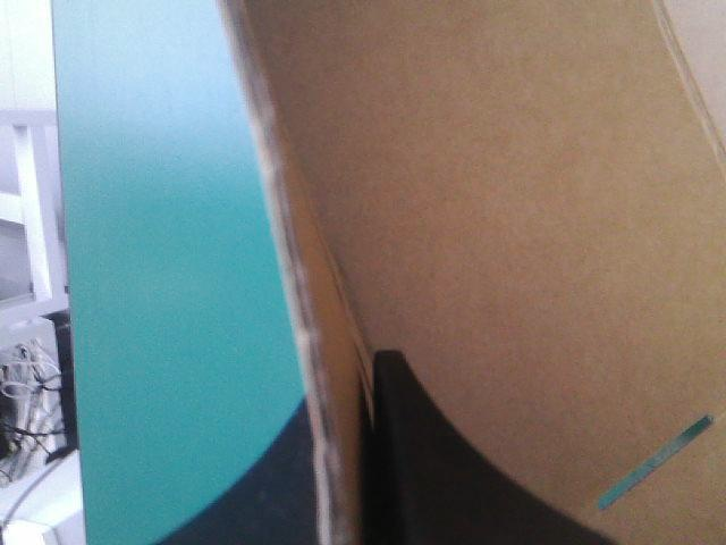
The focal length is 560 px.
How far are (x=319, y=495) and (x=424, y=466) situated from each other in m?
0.01

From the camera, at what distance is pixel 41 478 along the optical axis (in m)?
1.27

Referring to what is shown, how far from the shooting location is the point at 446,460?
7.6 centimetres

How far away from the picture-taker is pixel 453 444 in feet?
0.26

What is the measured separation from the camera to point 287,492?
0.07 metres

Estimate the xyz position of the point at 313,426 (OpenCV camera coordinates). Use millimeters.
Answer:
(-7, 28, 86)

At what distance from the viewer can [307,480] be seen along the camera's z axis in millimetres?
71

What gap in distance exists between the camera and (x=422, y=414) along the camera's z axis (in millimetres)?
88

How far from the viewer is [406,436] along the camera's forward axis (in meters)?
0.08

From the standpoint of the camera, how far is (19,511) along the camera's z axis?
1.12m

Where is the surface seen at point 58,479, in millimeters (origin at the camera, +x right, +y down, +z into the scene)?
(-655, 514, 1238)

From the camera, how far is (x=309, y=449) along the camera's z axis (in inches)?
3.14

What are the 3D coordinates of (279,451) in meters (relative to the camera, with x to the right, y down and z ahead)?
(-0.011, 0.029, 0.080)
